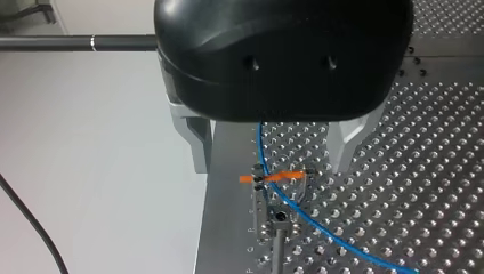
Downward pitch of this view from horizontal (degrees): 45
